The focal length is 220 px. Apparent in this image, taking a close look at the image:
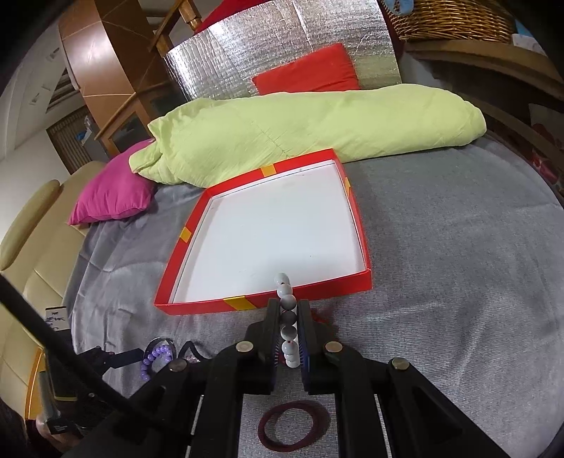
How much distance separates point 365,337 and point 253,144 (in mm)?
381

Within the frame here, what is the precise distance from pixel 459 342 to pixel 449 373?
0.028 metres

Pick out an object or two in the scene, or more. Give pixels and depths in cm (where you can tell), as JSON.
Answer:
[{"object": "wicker basket", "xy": [454, 17]}, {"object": "dark red ring", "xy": [294, 429]}, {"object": "rumpled lime-green quilt", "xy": [300, 130], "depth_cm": 35.7}, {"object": "crinkled silver foil panel", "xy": [282, 56]}, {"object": "cream padded seat", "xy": [31, 254]}]

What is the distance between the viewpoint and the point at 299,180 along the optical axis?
355 millimetres

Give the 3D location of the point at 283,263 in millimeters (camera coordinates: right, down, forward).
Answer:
(-2, 17, 243)

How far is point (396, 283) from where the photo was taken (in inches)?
7.20

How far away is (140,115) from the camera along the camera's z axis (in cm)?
68.0

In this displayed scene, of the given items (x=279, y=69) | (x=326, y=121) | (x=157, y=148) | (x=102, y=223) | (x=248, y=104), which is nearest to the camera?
(x=326, y=121)

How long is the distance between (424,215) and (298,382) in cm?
22.9

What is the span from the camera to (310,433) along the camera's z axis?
122 mm

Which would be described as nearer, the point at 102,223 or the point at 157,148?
the point at 157,148

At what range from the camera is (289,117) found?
353mm

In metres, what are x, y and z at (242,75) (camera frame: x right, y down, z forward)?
(-0.194, -0.771, 0.723)

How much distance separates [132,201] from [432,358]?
72.1 cm

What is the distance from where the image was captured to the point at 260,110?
0.365m

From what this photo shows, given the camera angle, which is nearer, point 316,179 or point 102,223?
point 316,179

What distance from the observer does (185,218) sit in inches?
16.92

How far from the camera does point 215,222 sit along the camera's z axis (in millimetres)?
362
